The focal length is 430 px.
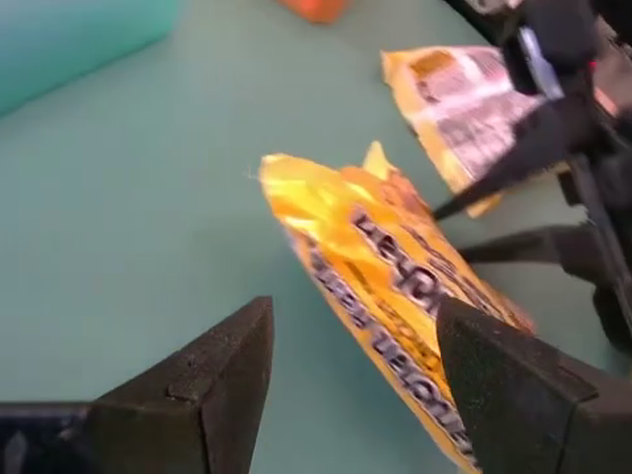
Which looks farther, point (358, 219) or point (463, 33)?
point (463, 33)

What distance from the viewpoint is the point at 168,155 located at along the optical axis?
18.5 centimetres

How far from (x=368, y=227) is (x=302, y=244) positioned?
0.023 meters

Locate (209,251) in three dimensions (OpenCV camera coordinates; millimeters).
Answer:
(-43, 6, 174)

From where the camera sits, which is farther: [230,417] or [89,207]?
[89,207]

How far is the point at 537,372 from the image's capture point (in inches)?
2.59

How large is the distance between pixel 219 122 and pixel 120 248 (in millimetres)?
81

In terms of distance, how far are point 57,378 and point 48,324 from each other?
0.058ft

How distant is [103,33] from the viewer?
0.571 feet

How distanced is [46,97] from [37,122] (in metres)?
0.014

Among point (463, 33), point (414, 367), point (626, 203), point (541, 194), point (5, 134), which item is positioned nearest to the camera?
point (414, 367)

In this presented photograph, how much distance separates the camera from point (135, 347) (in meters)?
0.145

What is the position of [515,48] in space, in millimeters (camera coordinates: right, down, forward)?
(108, -102, 230)

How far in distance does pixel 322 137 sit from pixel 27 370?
6.64 inches

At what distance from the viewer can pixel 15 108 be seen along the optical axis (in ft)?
0.537

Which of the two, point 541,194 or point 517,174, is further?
point 541,194

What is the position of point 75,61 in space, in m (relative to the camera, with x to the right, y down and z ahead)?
(-0.097, -0.071, 0.172)

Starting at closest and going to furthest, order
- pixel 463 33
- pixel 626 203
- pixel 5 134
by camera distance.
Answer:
pixel 5 134 → pixel 626 203 → pixel 463 33

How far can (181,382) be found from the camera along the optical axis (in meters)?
0.064

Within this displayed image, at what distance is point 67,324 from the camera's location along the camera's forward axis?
0.140 metres

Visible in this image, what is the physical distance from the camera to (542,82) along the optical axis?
20.7cm

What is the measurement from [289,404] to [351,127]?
0.158 m

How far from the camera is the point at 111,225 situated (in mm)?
161
